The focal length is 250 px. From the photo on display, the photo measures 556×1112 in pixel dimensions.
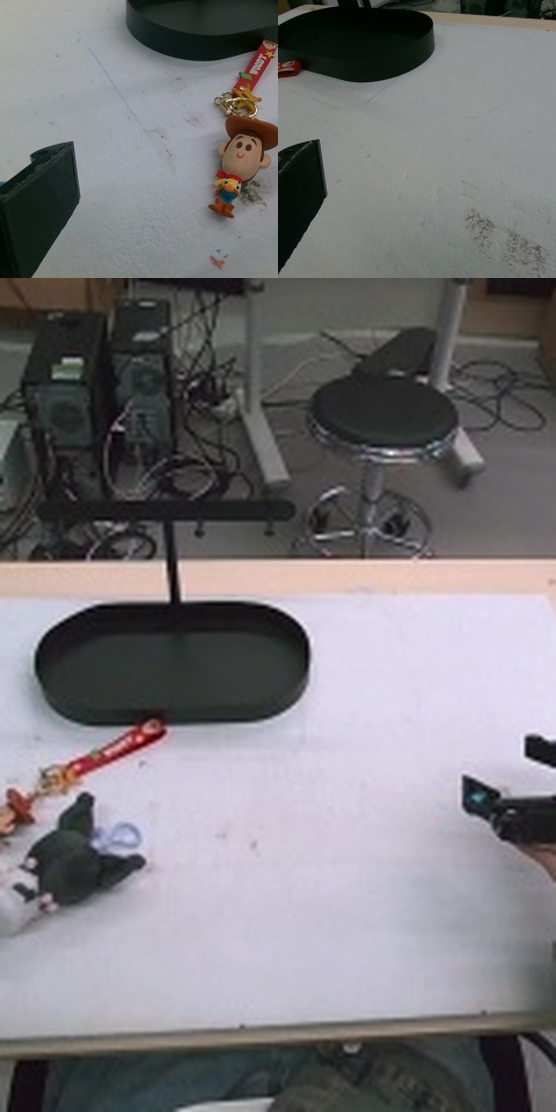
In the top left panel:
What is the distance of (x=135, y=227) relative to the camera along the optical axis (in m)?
0.151

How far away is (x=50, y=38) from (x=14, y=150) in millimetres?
143

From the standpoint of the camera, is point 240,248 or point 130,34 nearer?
point 240,248

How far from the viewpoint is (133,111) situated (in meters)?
0.210

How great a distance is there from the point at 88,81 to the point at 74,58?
0.038 metres

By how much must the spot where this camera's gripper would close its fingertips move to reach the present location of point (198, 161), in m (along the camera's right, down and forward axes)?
(0.020, 0.009, 0.070)

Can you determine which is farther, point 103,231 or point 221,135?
point 221,135

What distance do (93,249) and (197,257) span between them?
0.058m

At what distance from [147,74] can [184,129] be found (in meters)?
0.074

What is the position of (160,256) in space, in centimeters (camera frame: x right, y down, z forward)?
(1.2, 6.6, 14.0)

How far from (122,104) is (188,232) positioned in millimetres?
116

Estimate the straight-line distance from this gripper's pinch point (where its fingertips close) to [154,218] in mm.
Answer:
61

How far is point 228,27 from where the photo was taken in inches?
12.23

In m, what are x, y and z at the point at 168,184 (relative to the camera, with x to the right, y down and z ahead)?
(0.020, 0.031, 0.169)

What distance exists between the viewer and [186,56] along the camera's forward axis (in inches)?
10.18

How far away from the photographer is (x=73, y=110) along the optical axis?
20.9 cm

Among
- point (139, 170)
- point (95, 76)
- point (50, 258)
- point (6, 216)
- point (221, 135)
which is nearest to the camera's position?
point (6, 216)

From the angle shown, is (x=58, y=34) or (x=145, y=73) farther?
(x=58, y=34)

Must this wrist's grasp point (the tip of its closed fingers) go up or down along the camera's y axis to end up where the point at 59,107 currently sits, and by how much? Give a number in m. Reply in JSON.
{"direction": "up", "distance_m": 0.033}

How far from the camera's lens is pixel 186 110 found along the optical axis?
21.4cm

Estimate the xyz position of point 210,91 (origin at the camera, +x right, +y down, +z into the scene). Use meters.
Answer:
(0.067, -0.044, 0.231)

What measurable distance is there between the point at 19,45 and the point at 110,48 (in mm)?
88

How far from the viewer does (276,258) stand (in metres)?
0.139

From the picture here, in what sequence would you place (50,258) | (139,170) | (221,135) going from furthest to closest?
(221,135)
(139,170)
(50,258)

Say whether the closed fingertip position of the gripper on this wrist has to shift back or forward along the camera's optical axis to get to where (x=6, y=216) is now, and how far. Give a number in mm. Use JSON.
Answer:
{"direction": "back", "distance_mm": 50}

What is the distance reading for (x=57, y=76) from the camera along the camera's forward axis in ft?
0.769

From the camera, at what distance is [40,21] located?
294 millimetres
